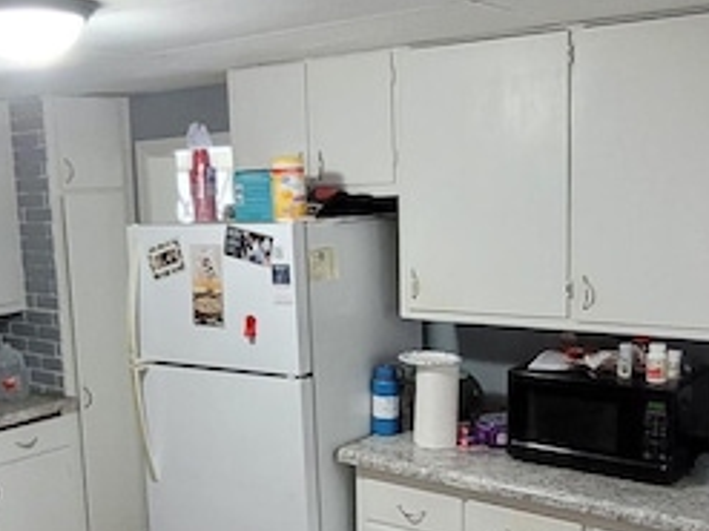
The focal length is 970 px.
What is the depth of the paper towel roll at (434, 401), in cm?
318.4
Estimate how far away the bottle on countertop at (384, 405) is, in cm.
335.4
